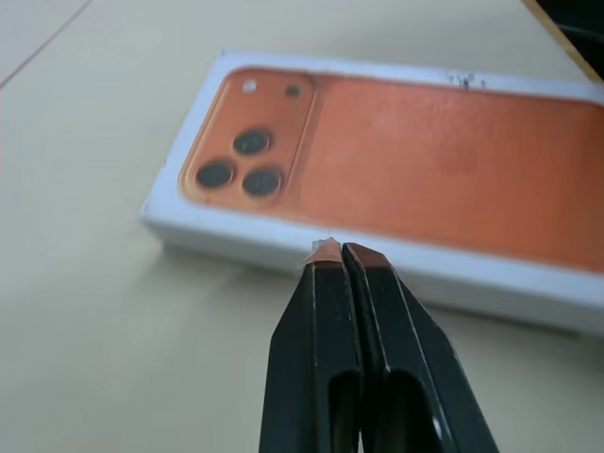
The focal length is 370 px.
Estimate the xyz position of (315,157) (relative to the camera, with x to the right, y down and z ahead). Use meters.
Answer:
(0.005, -0.026, 0.134)

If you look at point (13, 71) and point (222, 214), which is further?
point (13, 71)

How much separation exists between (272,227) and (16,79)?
21.9 cm

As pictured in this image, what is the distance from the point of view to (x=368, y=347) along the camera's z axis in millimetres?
61

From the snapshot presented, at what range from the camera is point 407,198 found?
122mm

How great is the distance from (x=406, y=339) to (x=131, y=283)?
0.376 ft

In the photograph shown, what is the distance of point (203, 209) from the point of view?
13.4 centimetres

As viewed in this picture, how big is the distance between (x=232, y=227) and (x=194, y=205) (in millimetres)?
18

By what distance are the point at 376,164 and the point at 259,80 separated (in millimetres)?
69

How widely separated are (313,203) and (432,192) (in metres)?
0.039

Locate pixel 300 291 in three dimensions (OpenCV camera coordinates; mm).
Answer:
(0, 12, 71)

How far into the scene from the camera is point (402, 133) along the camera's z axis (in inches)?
5.35

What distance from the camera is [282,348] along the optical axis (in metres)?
0.063

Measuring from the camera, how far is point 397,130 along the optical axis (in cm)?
13.7

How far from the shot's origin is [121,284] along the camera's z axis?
142 millimetres

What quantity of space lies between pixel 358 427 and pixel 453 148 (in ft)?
0.338

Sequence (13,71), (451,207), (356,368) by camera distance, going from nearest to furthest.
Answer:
1. (356,368)
2. (451,207)
3. (13,71)

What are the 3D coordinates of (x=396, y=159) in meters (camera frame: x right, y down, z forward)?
(0.033, -0.024, 0.130)

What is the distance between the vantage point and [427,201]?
0.396 ft

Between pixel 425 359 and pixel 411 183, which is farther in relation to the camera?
pixel 411 183

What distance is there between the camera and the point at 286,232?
0.125 meters

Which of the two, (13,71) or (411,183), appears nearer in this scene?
(411,183)

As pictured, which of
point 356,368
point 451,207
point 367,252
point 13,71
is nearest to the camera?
point 356,368
